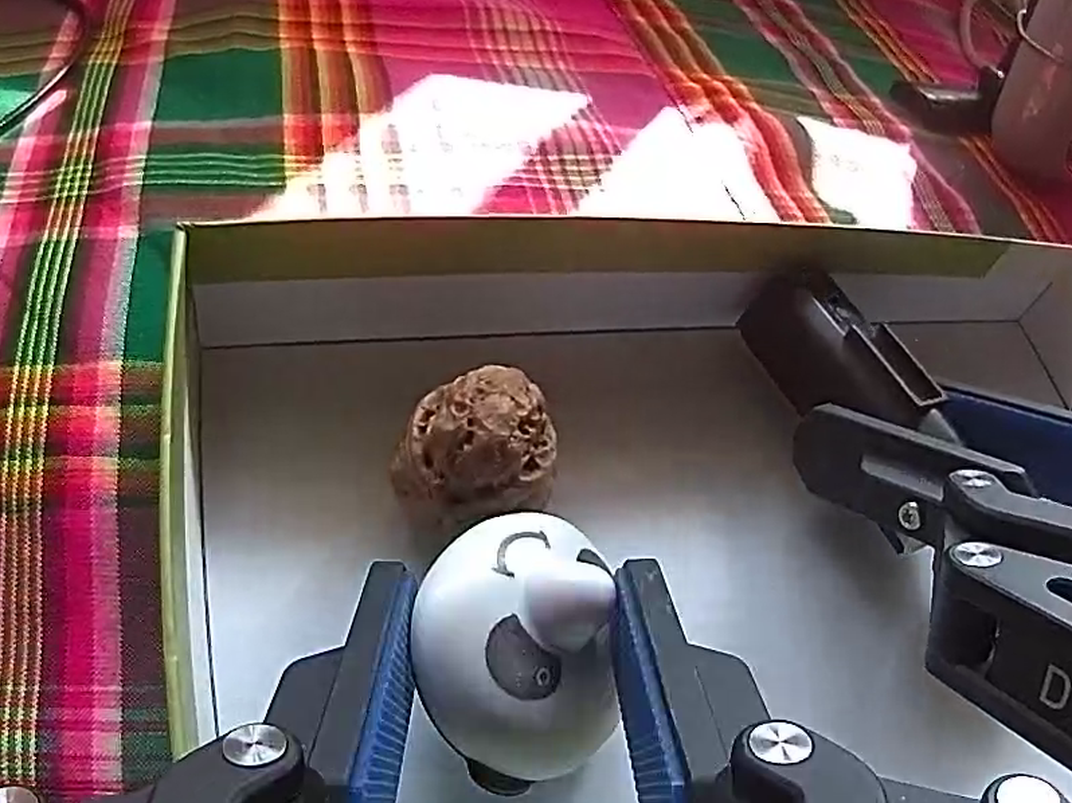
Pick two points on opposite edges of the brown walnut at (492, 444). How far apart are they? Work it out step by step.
Actual size ≈ 2.9 cm
Endpoints: (391, 486), (553, 420)
Size in the image = √((553 - 391)² + (486 - 420)²) = 175 px
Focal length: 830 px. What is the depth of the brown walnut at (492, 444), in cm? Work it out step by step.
Depth = focal length × actual size / size in the image = 830 × 2.9 / 175 = 13.8 cm
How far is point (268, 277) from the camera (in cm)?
14.8
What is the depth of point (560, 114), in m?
0.23
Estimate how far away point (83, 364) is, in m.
0.15
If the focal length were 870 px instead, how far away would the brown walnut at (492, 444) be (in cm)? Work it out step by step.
Depth = focal length × actual size / size in the image = 870 × 2.9 / 175 = 14.4 cm
